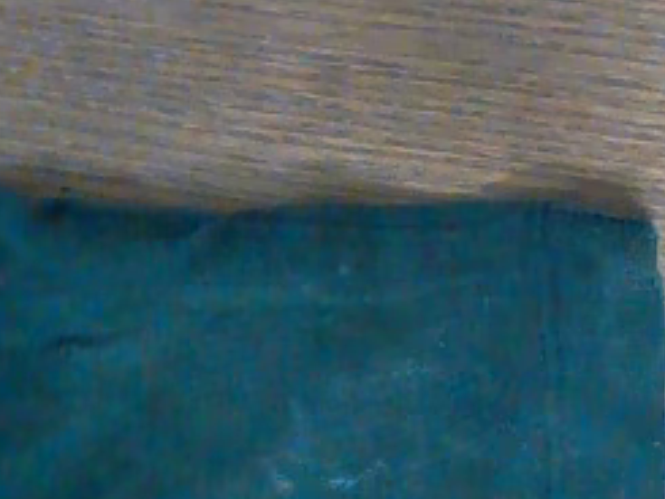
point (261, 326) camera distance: 19 centimetres
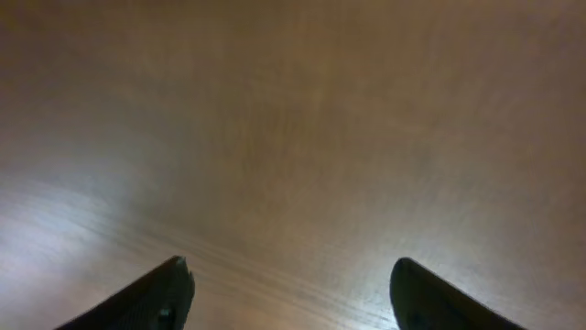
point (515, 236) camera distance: 22 centimetres
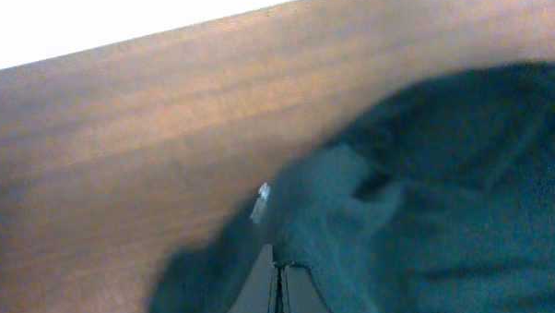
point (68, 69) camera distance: 33 centimetres
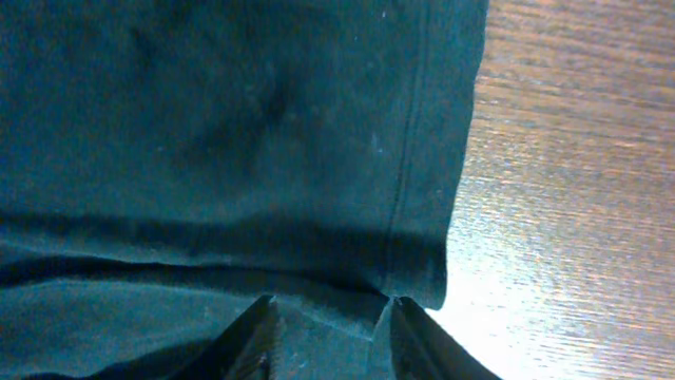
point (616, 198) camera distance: 13 centimetres
